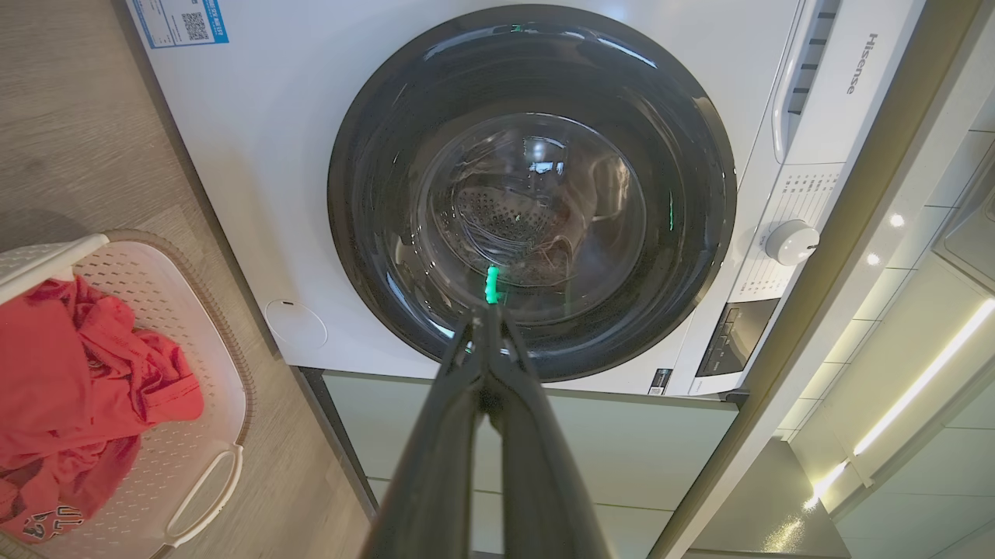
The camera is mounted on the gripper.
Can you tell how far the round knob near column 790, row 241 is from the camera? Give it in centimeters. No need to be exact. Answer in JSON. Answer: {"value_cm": 42}
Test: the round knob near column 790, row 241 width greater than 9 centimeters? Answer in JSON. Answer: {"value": false}
